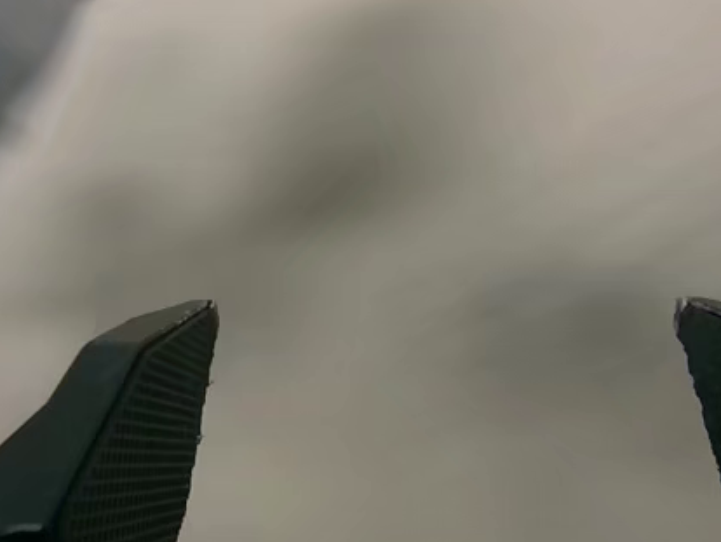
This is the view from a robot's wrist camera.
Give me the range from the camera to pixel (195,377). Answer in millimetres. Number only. 93
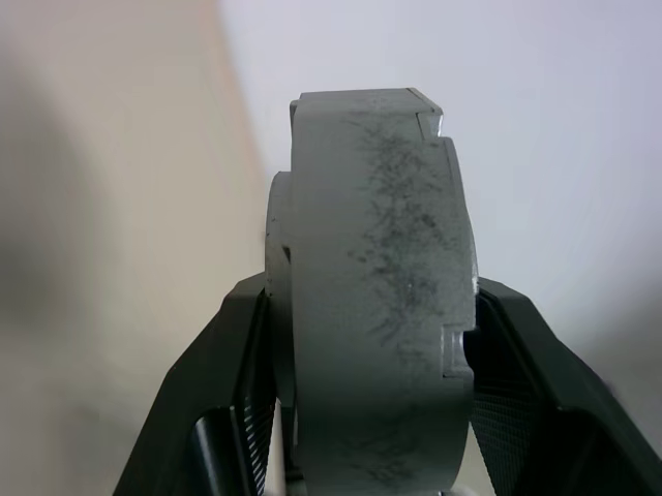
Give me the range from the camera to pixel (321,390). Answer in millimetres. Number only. 66
